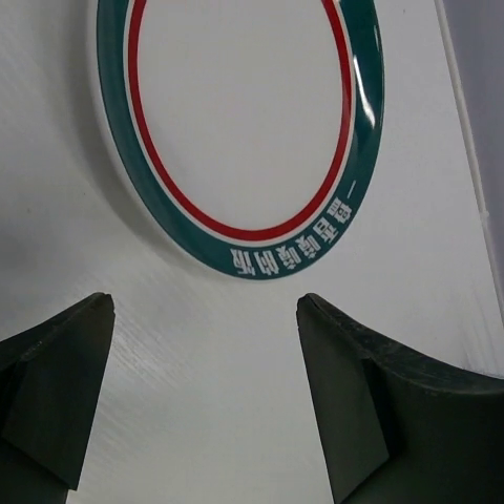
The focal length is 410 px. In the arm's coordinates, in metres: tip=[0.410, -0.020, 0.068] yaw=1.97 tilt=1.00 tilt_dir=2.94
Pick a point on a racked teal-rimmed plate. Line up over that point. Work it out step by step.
Racked teal-rimmed plate: pixel (240, 112)
Where the gripper would land: (133, 283)
Gap right in the image ≈ 0.059 m
Gap up in the image ≈ 0.083 m
Image right, in the arm's axes = (cos(yaw), sin(yaw)) = (cos(1.97), sin(1.97)) = (-0.389, 0.921)
Image up, in the arm's axes = (-sin(yaw), cos(yaw)) = (-0.921, -0.389)
Move = gap right · image right + gap up · image up = 0.059 · (-0.389, 0.921) + 0.083 · (-0.921, -0.389) = (-0.099, 0.022) m
Goal = tip + move = (0.410, -0.020) + (-0.099, 0.022) = (0.311, 0.002) m
Length of the move = √((-0.099)² + 0.022²) = 0.101 m
Lined up already (within 0.02 m)? 0.101 ≥ 0.02, so no
